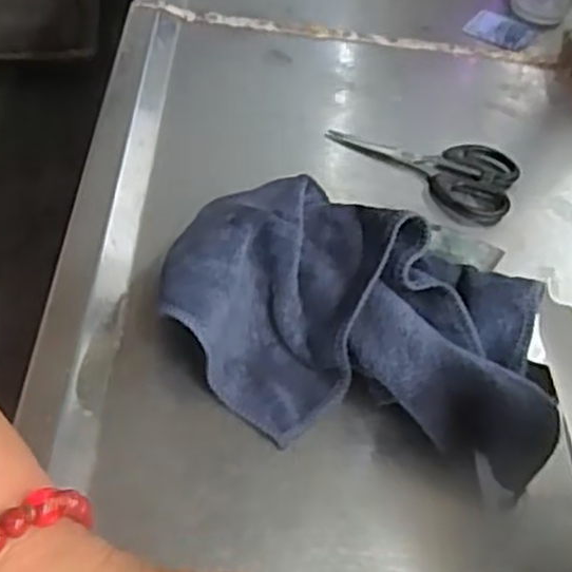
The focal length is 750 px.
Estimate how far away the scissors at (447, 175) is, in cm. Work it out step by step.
Edges: (326, 137), (520, 170)
Physical size across the line of sight ~ 14.4 cm
Apparent size = sqrt((520 - 326)**2 + (170 - 137)**2) = 197 px
Depth = focal length * physical size / apparent size = 750 * 14.4 / 197 = 54.8 cm
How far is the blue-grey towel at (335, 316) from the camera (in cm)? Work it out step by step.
Edges: (160, 278), (560, 419)
Physical size across the line of sight ~ 23.5 cm
Apparent size = sqrt((560 - 160)**2 + (419 - 278)**2) = 424 px
Depth = focal length * physical size / apparent size = 750 * 23.5 / 424 = 41.6 cm
